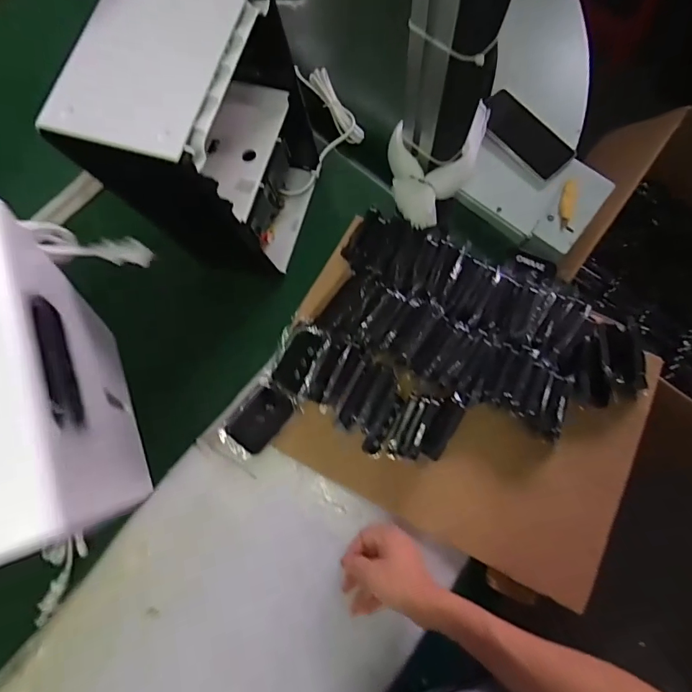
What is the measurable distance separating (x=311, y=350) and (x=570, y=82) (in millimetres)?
633

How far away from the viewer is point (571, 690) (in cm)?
39.3

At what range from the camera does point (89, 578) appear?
2.135 feet

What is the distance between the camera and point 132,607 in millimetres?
641

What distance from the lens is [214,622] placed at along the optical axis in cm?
63.8

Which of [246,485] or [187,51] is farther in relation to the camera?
[246,485]

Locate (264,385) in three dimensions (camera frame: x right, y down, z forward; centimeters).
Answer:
(-10.6, 4.9, 62.4)

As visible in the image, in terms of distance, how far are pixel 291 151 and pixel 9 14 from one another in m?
0.594

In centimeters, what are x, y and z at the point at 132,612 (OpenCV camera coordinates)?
(-26.9, 33.6, 64.0)

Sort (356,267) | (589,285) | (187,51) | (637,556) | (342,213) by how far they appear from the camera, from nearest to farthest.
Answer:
(187,51)
(356,267)
(342,213)
(589,285)
(637,556)

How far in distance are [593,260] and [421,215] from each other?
0.686 meters

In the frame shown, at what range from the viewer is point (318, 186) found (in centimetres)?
70.8

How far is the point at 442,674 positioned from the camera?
0.592 m

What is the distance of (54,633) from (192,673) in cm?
18.0

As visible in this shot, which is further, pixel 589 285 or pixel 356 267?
pixel 589 285

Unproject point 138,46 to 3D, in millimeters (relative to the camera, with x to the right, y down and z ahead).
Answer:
(-176, -258, 376)

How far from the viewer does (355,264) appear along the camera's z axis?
61.1cm

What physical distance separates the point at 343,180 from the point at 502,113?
0.273 m

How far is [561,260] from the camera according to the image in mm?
652

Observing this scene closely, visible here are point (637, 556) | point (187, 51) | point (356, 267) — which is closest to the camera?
point (187, 51)

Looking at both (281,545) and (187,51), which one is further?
(281,545)

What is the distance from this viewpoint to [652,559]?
1.165m

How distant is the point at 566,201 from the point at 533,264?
0.116m
